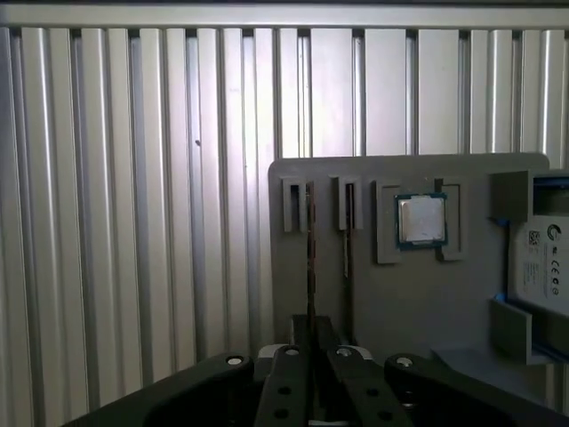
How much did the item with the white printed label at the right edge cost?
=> Can't tell from the photo.
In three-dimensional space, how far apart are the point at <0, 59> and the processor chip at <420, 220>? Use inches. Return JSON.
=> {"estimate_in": 12.2}
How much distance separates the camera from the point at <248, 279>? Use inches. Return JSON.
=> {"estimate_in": 10.1}
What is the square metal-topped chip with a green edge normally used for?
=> It is normally used to carry out a computer's instructions and calculations.
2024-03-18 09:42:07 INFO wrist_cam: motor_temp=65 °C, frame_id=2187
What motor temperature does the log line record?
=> The log line records a motor temperature of 65 °C.
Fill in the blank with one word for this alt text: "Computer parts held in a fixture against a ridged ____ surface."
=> Metal
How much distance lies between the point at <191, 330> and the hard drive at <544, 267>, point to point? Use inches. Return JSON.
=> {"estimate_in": 9.5}
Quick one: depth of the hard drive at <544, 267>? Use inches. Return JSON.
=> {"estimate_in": 8.6}
